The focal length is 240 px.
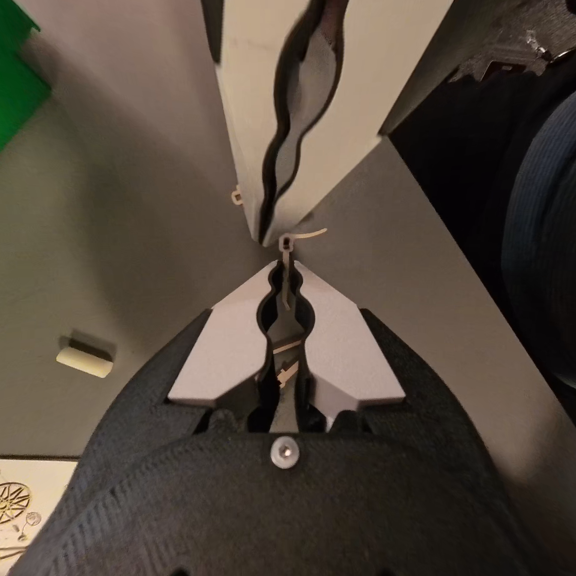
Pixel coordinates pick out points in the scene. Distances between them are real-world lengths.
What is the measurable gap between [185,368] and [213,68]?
17.4cm

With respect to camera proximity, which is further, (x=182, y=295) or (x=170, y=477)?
(x=182, y=295)

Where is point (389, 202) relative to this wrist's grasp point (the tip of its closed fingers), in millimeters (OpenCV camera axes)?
(66, -41, 6)

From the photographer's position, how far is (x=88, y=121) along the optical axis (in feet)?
0.47

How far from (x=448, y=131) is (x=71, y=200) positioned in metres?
0.34

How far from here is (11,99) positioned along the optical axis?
127mm

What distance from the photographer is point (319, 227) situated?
156 millimetres

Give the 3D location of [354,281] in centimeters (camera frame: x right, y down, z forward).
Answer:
(4.4, -0.4, 16.0)

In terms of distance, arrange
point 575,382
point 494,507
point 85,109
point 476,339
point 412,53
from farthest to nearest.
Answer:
1. point 575,382
2. point 476,339
3. point 85,109
4. point 412,53
5. point 494,507

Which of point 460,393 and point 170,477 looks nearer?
point 170,477

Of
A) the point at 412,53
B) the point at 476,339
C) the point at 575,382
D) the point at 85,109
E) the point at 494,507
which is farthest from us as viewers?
the point at 575,382

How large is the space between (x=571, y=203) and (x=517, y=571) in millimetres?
282

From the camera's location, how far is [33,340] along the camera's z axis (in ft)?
0.49

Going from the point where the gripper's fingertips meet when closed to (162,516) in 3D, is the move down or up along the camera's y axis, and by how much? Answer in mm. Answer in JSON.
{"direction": "down", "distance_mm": 55}

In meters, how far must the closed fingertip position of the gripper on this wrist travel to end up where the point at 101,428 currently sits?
0.12

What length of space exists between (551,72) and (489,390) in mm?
351

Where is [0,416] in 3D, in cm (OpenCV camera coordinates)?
(-17.8, 8.0, 14.9)

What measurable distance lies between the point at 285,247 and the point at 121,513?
129 millimetres

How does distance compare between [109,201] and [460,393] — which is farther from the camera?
[460,393]

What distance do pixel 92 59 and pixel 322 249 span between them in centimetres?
17.6

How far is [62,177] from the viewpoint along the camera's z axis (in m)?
0.14

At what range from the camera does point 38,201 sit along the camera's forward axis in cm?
14.4

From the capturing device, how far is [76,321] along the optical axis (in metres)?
0.15

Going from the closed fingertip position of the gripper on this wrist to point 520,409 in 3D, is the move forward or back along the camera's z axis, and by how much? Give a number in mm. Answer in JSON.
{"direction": "forward", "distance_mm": 19}

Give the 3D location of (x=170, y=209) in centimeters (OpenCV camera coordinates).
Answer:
(-7.3, -4.9, 14.9)

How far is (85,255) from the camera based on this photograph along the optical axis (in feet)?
0.48

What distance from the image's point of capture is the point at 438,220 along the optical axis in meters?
0.16
